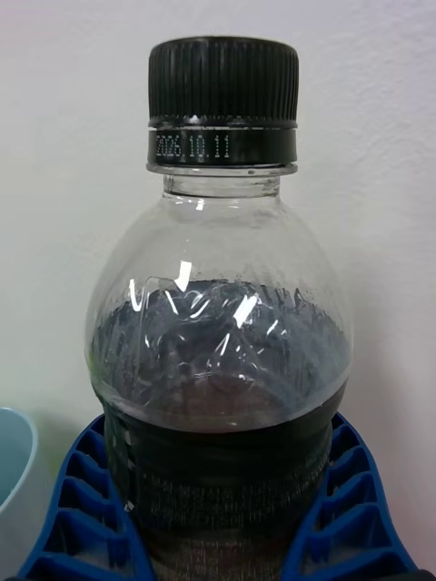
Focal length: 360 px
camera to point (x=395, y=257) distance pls That's 0.165 metres.
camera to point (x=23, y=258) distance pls That's 0.262 metres.
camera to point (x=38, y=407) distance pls That's 0.344 metres.
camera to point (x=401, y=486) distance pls That's 0.213 metres.
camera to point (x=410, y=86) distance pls That's 0.143 metres.
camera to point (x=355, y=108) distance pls That's 0.149 metres.
